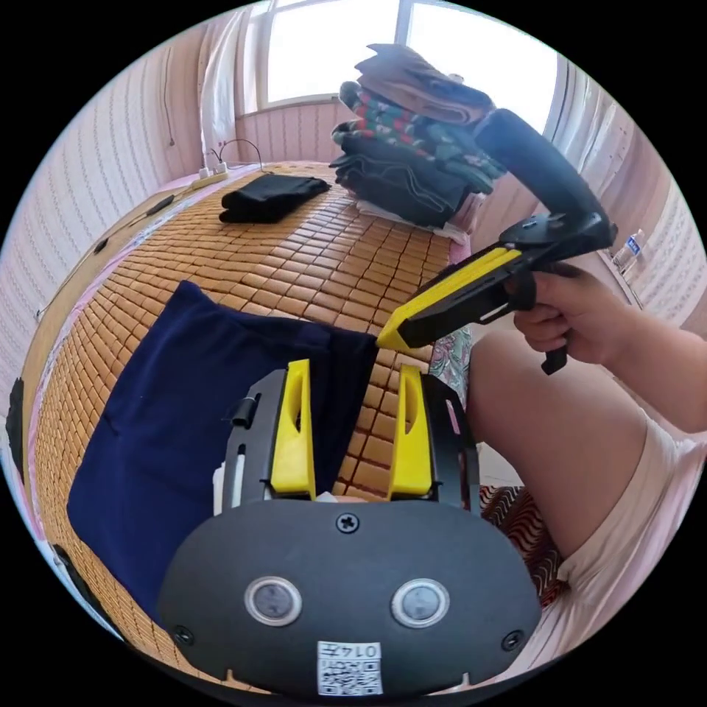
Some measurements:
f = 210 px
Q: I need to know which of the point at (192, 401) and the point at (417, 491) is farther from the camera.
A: point at (192, 401)
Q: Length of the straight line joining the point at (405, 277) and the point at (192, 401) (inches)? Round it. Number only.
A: 16
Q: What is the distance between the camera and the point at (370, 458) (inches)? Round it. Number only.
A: 9
